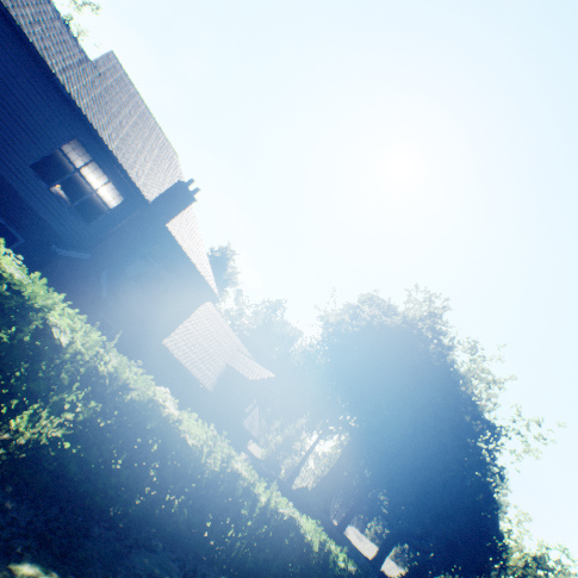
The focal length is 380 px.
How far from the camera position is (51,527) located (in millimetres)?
6332

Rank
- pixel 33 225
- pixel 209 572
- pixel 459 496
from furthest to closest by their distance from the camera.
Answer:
pixel 459 496 → pixel 33 225 → pixel 209 572

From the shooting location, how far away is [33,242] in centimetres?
1427

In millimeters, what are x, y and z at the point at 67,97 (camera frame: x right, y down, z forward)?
(-7583, -6603, 13419)

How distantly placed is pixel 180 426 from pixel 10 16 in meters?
13.3

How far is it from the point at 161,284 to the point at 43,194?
11.6 m

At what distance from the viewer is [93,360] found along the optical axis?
722 cm

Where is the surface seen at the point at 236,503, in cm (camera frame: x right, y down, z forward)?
(-140, 584, 1051)

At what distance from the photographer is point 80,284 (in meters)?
15.1

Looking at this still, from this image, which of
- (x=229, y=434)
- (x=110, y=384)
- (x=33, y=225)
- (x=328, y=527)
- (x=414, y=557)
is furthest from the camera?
(x=414, y=557)

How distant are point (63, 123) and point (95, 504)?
1266cm

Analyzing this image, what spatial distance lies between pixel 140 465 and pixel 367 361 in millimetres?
40178

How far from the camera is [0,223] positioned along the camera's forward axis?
13.7m

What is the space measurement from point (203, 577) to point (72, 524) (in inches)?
154

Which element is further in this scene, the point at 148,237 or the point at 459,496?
the point at 459,496

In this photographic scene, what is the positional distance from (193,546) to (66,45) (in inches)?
684

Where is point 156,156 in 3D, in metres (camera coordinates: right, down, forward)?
(-6.43, -6.49, 18.96)

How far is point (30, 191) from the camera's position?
1380 cm

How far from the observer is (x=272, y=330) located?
71.4m

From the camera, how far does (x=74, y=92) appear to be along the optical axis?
13885 millimetres

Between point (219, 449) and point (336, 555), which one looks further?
point (336, 555)

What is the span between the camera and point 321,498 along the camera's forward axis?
153 ft

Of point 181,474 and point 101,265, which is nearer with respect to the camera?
point 181,474
